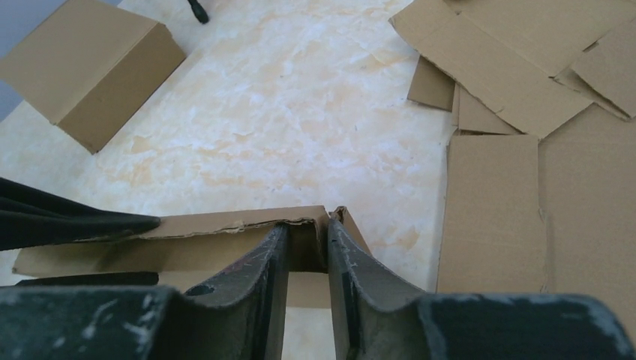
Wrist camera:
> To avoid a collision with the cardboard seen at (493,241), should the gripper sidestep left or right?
left
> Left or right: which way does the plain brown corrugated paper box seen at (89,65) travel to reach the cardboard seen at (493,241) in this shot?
right
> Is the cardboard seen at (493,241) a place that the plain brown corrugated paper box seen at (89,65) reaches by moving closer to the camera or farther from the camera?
closer
